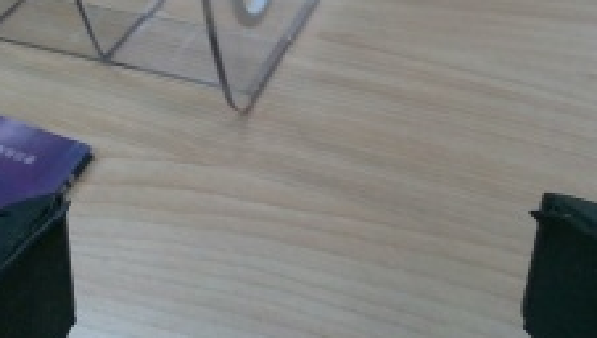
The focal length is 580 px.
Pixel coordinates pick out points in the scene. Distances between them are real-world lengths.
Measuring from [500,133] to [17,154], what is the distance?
0.192 meters

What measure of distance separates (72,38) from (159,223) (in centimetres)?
13.5

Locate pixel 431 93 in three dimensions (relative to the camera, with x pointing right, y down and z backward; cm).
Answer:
(5.5, -3.2, -24.9)

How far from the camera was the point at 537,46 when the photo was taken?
266mm

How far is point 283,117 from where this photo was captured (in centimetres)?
24.3

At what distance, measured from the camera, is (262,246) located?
0.200 meters

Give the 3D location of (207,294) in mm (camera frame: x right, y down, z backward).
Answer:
(-31, 42, -188)

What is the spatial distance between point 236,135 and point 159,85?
5.1 centimetres

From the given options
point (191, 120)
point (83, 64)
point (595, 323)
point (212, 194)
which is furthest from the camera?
point (83, 64)

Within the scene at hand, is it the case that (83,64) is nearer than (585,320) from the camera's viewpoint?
No

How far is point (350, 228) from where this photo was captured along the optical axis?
20.4 centimetres

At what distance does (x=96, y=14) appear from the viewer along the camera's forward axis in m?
0.302

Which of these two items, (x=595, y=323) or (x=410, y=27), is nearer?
(x=595, y=323)

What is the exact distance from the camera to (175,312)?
0.602 ft

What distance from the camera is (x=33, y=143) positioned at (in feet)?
0.742

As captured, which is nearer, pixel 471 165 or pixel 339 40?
pixel 471 165

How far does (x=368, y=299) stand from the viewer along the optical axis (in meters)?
0.186

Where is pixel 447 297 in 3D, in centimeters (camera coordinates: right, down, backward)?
(4.7, 4.1, -18.6)

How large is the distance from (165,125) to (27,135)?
0.057 metres

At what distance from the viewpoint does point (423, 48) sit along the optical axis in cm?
26.8

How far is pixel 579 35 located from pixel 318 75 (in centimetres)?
11.8

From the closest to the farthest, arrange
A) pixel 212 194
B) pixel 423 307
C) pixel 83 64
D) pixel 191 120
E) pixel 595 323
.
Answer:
pixel 595 323 → pixel 423 307 → pixel 212 194 → pixel 191 120 → pixel 83 64

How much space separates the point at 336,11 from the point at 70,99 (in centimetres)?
13.6
